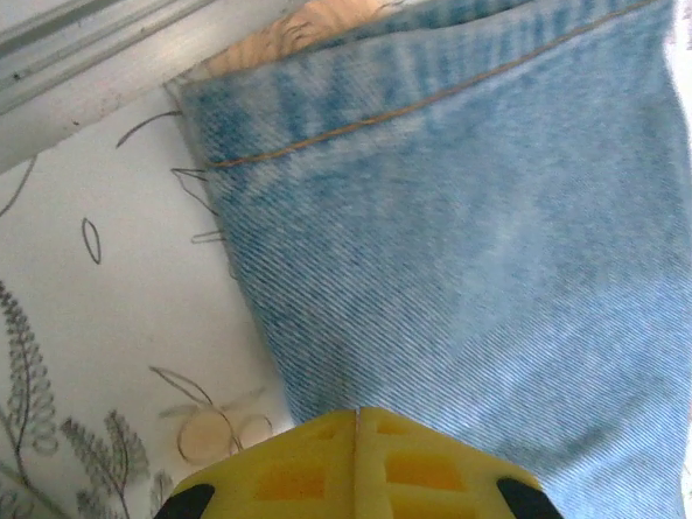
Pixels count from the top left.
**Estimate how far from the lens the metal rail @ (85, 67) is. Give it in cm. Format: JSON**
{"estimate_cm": 7.1}

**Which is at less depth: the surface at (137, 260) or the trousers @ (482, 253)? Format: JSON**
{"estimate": "surface at (137, 260)"}

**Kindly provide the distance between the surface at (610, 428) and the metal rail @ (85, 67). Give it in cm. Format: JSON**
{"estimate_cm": 17.0}

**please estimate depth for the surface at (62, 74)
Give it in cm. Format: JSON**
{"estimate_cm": 6.9}

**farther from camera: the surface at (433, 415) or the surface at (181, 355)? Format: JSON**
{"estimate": "surface at (433, 415)"}

